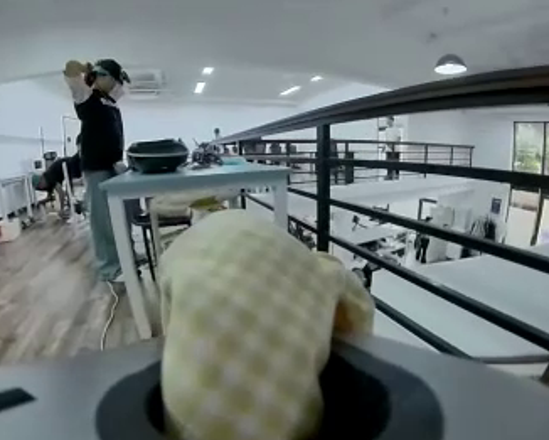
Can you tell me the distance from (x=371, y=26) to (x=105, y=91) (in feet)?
15.222

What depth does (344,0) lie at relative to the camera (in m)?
3.374

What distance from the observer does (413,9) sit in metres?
3.282

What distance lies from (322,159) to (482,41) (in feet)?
19.513

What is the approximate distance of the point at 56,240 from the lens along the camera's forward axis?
7.894 feet

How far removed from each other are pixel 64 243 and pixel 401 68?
6224 mm

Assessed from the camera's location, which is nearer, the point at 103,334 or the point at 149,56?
the point at 103,334

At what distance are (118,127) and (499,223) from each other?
29.265 feet

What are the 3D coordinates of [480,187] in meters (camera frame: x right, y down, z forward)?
(6.224, -0.876, 6.380)

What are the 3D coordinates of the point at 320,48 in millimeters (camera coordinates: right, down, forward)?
(776, -2870, 3681)

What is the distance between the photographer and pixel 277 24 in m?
3.298

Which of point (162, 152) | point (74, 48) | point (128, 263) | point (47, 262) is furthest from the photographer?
point (74, 48)

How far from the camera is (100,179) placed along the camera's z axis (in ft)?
4.886

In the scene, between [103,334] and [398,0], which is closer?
[103,334]

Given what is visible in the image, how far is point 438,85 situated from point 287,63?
12.296 ft

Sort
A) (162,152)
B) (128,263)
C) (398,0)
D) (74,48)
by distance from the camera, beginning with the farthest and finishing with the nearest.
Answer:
(398,0), (74,48), (162,152), (128,263)

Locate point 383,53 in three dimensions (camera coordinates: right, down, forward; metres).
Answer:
(2.092, -3.176, 4.064)

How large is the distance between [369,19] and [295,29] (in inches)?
61.65

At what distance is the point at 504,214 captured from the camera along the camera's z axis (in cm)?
590.3

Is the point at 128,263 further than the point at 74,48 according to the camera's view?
No

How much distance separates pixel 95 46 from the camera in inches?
98.85

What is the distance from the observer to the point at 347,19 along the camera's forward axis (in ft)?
11.783

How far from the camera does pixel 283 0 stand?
10.356ft
